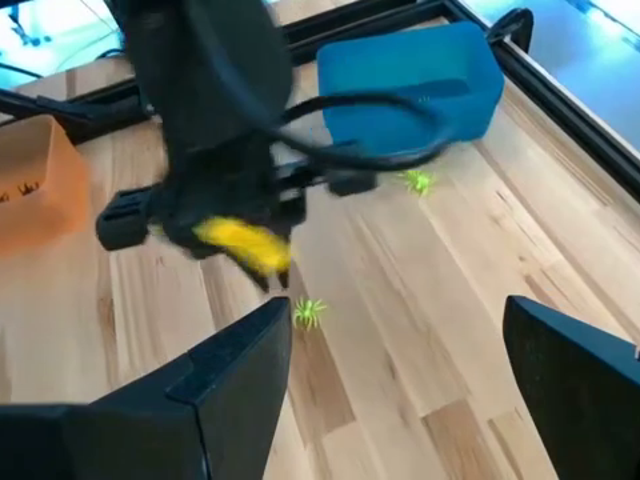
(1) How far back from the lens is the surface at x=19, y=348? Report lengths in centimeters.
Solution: about 42.4 cm
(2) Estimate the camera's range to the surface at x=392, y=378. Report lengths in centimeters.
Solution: about 33.9 cm
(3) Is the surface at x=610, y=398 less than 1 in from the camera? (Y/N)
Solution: N
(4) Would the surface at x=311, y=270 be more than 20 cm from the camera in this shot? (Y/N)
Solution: Y
